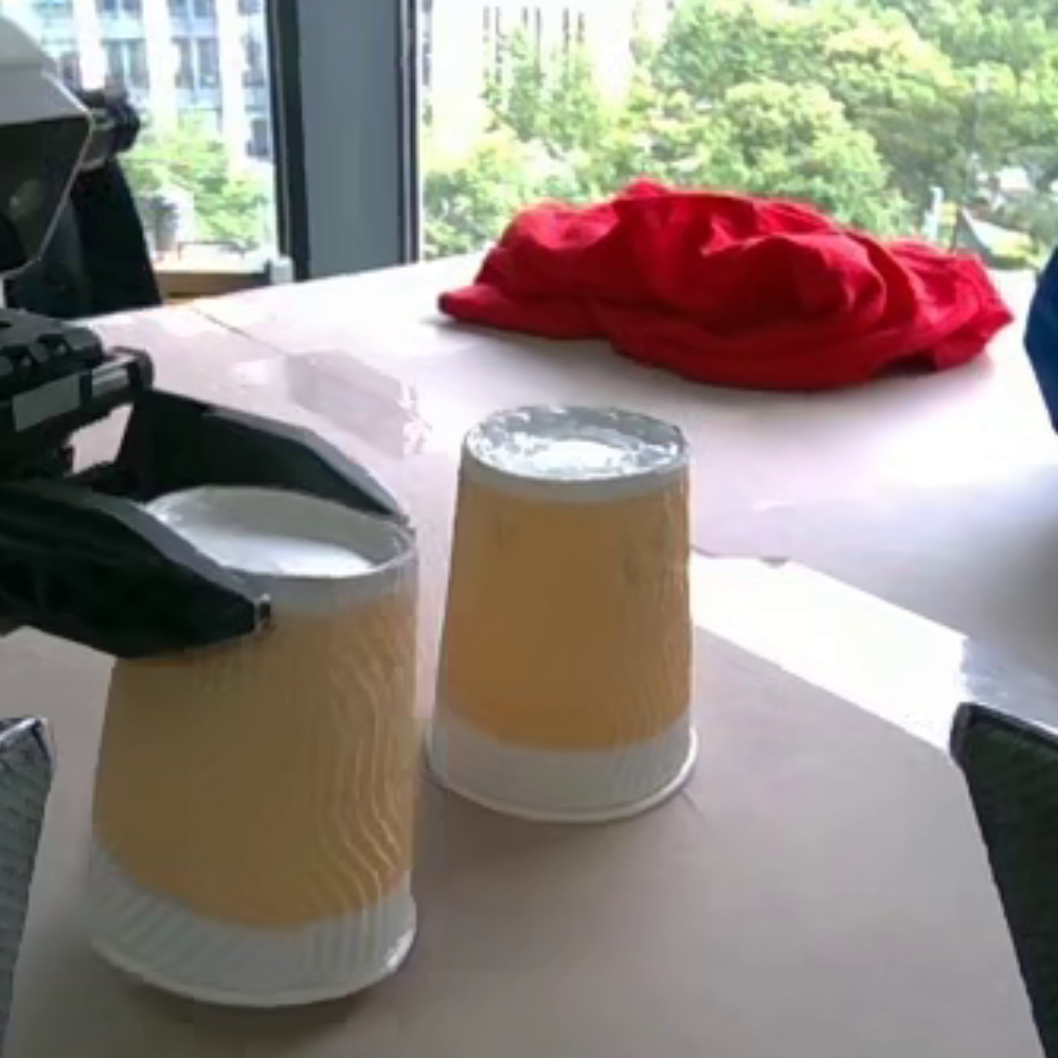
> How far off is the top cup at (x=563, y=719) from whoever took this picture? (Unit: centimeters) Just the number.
29.7
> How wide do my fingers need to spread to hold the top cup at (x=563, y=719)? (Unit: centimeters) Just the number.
5.6
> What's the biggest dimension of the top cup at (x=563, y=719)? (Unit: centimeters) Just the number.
10.0
